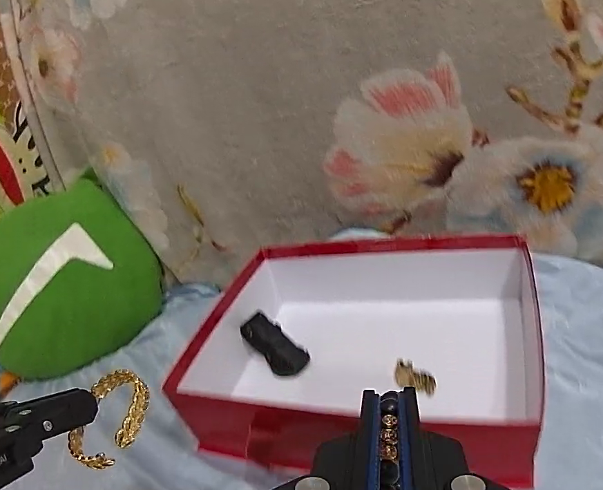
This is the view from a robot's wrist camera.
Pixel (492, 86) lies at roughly 15 in from the camera.
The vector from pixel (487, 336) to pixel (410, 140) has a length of 9 in.
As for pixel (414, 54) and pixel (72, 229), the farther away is pixel (72, 229).
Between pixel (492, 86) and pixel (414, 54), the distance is 3 in.
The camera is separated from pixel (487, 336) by 16 in.
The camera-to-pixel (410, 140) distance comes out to 18 in.
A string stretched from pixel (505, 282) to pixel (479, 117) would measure 7 in.
